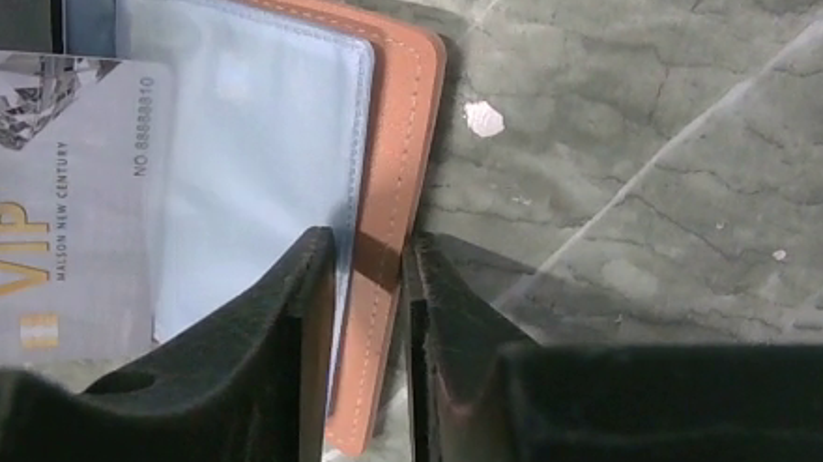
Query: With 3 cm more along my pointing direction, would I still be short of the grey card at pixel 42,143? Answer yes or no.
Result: No.
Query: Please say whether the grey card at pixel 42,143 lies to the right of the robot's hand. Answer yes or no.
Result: No.
